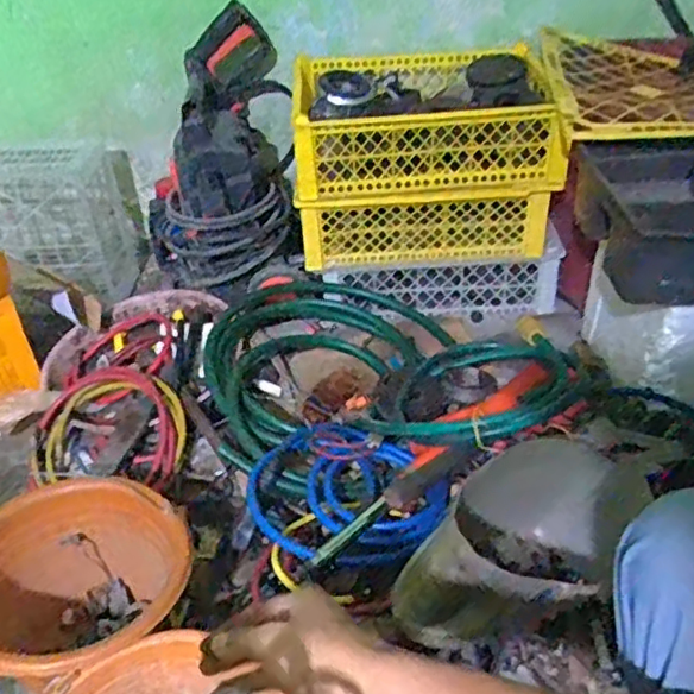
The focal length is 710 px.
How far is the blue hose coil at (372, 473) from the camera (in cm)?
90.5
